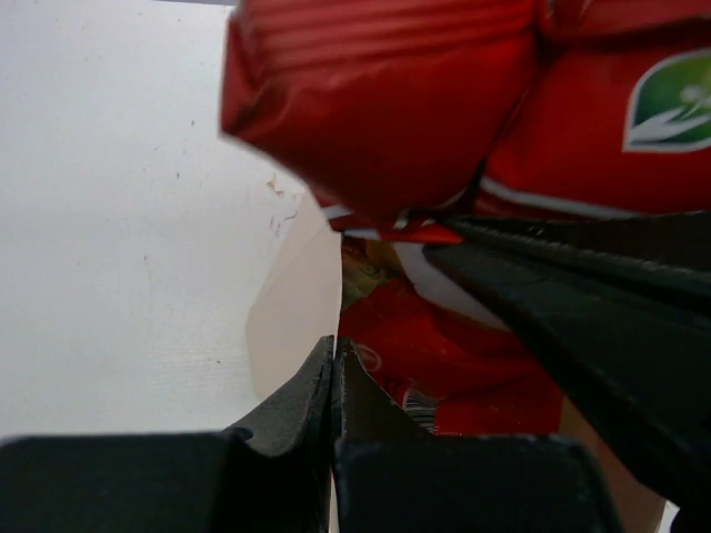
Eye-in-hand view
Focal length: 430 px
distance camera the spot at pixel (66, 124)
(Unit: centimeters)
43.0 cm
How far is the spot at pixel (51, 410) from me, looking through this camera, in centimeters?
35.8 cm
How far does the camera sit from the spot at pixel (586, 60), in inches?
3.2 in
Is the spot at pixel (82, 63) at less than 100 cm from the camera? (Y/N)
Y
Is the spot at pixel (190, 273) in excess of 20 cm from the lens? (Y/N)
Y
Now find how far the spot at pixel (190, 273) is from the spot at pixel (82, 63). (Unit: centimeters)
26.2 cm
